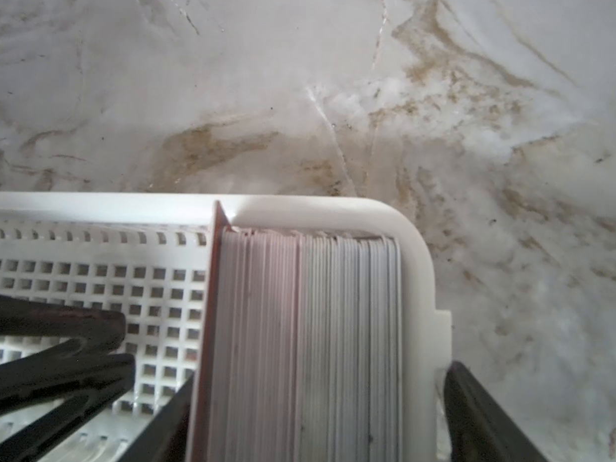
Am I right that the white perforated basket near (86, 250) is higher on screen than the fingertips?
Yes.
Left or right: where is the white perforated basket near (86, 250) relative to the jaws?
Left, that's it.
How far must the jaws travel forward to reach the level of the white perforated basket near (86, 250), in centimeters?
Approximately 5.6cm.
